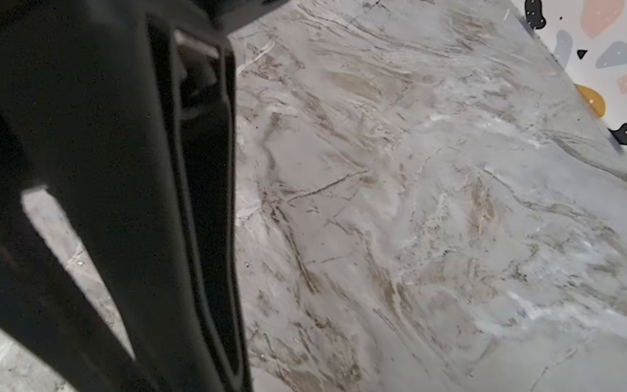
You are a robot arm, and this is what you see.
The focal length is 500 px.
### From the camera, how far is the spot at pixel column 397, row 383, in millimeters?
368 millimeters, roughly.

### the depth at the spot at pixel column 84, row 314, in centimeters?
7.5 centimeters or so.

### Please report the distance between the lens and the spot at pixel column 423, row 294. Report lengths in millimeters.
The camera is 422 millimeters from the spot at pixel column 423, row 294.

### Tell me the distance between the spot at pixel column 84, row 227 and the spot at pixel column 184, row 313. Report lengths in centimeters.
approx 2.0 centimeters

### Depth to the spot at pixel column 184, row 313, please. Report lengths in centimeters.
Approximately 7.4 centimeters.

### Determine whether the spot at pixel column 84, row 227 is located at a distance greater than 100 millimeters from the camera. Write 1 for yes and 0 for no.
0

